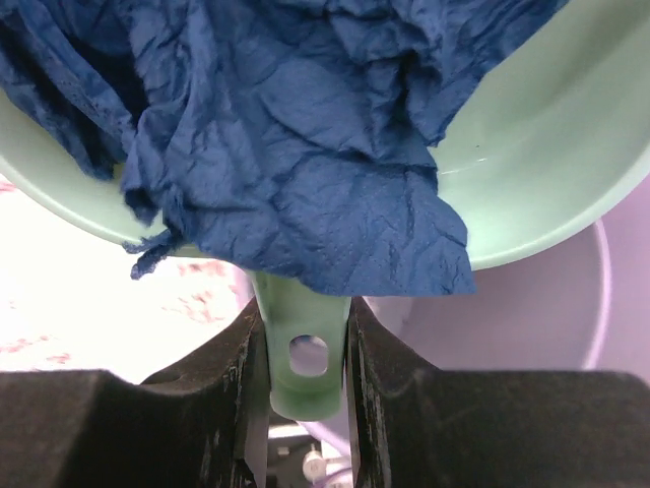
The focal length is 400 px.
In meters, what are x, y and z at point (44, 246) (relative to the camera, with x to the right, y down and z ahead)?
(-0.317, 0.000, 0.441)

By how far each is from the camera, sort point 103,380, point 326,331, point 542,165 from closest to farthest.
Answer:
point 103,380 < point 542,165 < point 326,331

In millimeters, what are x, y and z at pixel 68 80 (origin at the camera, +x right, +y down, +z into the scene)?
(-52, -33, 79)

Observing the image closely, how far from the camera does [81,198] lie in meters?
0.095

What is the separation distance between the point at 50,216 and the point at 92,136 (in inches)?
17.19

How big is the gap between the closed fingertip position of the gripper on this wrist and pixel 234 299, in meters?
0.346

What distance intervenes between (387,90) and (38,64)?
70mm

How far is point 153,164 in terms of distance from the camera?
81mm

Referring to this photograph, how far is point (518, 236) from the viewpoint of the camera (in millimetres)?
94

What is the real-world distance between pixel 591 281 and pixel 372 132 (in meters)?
0.254

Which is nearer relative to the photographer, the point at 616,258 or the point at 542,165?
the point at 542,165

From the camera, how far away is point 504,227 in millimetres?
98

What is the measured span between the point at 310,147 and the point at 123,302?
1.445 ft

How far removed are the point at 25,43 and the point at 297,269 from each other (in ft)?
0.229

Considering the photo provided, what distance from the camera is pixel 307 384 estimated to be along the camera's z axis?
0.432 ft

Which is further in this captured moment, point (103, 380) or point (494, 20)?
point (494, 20)

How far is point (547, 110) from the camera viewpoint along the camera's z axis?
9.7cm

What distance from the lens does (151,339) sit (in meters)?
0.454

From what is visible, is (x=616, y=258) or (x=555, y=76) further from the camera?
(x=616, y=258)

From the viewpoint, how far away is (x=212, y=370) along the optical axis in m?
0.079

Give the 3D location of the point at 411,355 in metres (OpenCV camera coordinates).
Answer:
(0.018, 0.024, 0.087)

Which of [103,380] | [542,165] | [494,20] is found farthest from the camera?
[542,165]

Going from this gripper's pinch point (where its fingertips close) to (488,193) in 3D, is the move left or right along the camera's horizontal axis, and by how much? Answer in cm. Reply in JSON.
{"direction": "right", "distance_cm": 4.9}

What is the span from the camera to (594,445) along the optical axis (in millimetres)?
31

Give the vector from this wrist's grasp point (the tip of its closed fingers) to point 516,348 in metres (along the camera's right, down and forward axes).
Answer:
(0.152, 0.059, 0.158)

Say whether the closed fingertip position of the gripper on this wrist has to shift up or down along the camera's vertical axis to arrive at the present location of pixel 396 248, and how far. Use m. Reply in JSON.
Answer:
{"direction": "up", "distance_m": 0.019}

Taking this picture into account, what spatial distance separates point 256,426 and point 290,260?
0.045 metres
